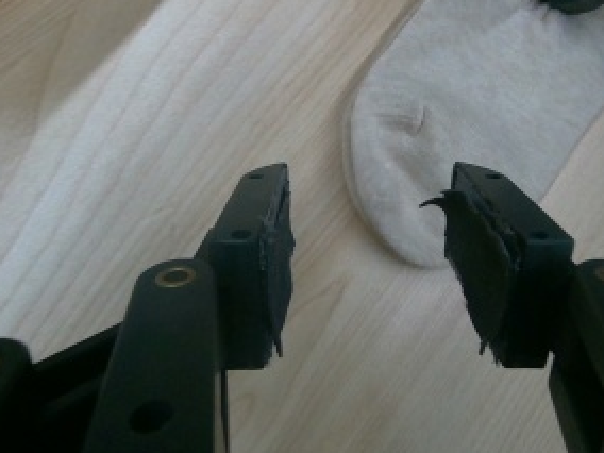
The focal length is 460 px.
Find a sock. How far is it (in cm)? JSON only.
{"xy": [485, 88], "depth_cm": 18.1}
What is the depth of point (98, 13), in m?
0.16
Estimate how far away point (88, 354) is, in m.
0.07
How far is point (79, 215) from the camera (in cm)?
15.4
